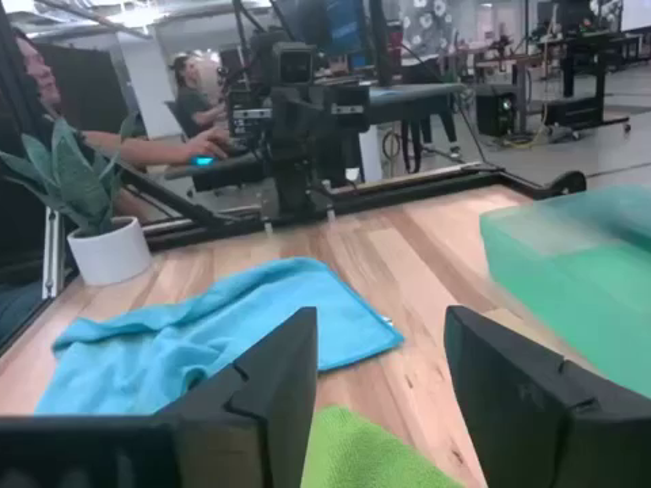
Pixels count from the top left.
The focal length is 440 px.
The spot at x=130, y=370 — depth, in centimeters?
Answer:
around 42.1 centimeters
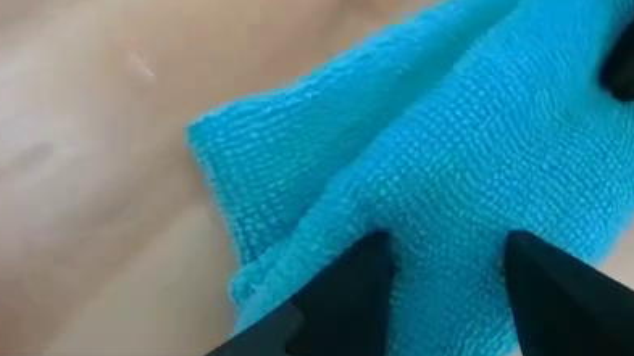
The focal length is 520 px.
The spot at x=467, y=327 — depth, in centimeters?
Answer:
around 10.8 centimeters
